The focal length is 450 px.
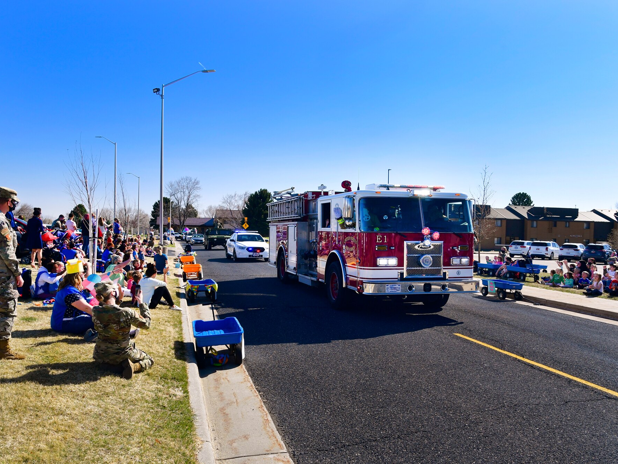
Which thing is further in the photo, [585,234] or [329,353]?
[585,234]

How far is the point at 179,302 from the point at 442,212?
6.91m

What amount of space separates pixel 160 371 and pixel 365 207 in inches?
234

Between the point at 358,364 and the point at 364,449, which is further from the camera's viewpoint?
the point at 358,364

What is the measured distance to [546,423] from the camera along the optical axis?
478cm

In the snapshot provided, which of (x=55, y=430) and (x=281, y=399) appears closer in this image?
(x=55, y=430)

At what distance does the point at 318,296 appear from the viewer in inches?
522

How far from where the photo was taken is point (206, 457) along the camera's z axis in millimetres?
3933

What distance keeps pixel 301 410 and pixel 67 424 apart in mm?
2374

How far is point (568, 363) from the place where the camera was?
6.84 meters

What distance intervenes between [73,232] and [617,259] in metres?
19.5

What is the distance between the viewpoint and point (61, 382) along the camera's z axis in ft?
16.6

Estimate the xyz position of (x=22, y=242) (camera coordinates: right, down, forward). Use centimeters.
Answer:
(-970, 34, 1516)

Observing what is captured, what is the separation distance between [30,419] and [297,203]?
35.4 feet

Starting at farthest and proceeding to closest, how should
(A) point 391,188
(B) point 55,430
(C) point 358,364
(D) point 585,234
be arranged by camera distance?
(D) point 585,234, (A) point 391,188, (C) point 358,364, (B) point 55,430

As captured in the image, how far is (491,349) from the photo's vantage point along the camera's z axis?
7.59m

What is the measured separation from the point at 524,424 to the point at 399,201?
629 centimetres

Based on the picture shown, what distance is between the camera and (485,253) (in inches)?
2013

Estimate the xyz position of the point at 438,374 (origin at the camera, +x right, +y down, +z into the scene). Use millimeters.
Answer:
(1800, 1985, 6307)

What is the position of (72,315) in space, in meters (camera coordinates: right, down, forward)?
(-3.68, 1.31, 7.00)

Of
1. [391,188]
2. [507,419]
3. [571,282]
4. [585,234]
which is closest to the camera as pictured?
[507,419]

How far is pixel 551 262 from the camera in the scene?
3845 cm

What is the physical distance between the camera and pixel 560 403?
534cm
